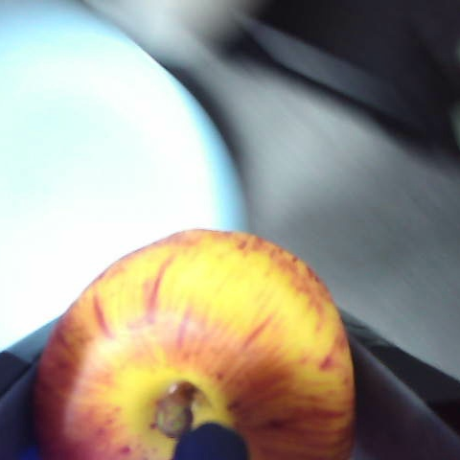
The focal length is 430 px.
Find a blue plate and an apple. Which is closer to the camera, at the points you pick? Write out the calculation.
Blue plate: at (34, 183), depth ~ 23.4 cm
Apple: at (196, 349), depth ~ 7.9 cm
Depths: 7.9 < 23.4
Closer: apple
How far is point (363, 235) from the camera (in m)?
0.21
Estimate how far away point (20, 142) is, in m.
0.24
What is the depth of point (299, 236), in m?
0.21
